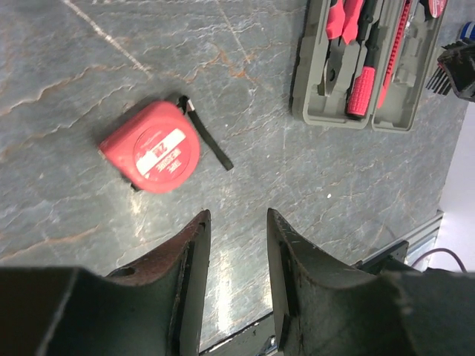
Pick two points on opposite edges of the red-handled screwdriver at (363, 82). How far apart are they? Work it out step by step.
Actual size ≈ 10.1 cm
Opposite edges: (355, 115), (379, 24)
Size in the image = sqrt((379 - 355)^2 + (115 - 24)^2) = 94 px
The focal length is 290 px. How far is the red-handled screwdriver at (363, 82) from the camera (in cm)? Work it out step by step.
Distance = focal length * actual size / size in the image = 290 * 10.1 / 94 = 31.2 cm
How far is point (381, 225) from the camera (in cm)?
52.6
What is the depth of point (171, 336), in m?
0.067
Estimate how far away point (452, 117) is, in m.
0.588
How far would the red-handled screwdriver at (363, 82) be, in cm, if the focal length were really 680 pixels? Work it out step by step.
Distance = focal length * actual size / size in the image = 680 * 10.1 / 94 = 73.1 cm
